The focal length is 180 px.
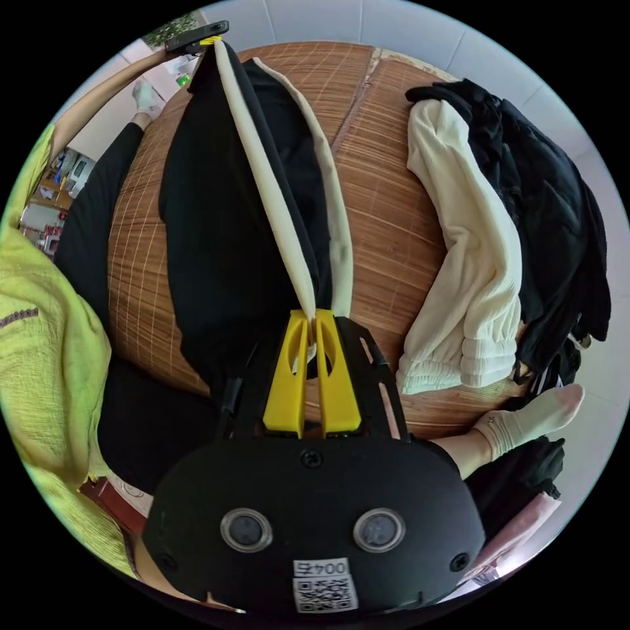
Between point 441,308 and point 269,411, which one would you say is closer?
point 269,411

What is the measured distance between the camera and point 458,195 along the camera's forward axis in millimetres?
167

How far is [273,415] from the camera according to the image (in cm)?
6.2

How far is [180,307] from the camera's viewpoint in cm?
25.2

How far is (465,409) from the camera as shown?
0.278m

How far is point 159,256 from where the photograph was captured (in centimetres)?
25.7

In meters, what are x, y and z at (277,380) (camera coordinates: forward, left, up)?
(0.074, 0.017, -0.025)

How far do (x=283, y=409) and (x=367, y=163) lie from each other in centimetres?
33.6

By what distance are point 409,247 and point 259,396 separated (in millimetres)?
266

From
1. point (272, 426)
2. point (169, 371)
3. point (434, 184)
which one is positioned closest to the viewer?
point (272, 426)

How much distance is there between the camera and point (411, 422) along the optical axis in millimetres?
281

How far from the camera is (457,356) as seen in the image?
20.3cm

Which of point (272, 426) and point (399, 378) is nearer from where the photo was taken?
point (272, 426)

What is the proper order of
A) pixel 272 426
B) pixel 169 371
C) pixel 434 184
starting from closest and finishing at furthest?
pixel 272 426
pixel 434 184
pixel 169 371

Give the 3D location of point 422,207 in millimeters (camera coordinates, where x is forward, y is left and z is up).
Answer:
(224, -165, 174)

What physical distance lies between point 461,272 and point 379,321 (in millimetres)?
131

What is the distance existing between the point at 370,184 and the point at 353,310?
0.195 meters

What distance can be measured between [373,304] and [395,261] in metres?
0.070

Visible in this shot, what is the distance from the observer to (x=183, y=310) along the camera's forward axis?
25.2 centimetres

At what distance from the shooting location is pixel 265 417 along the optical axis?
61 mm

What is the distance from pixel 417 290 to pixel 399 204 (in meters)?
0.133

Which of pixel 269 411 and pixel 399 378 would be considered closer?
pixel 269 411

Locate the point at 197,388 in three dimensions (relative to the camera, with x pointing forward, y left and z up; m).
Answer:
(0.286, 0.222, -0.125)
